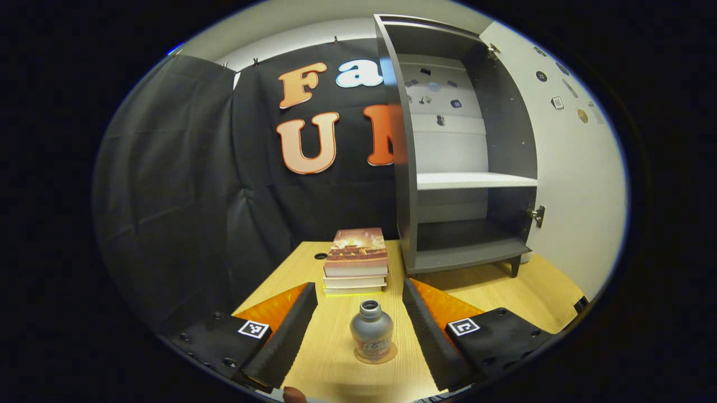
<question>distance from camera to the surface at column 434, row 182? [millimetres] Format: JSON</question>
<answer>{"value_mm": 324}</answer>
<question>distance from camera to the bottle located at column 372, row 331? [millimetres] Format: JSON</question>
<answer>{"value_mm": 182}</answer>
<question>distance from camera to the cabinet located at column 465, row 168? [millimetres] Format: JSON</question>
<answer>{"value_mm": 570}</answer>
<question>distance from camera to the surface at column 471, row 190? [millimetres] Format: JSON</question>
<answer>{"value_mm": 557}</answer>
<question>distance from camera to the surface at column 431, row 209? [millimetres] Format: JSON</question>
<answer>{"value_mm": 598}</answer>
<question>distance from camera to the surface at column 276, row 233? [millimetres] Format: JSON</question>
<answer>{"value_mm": 985}</answer>
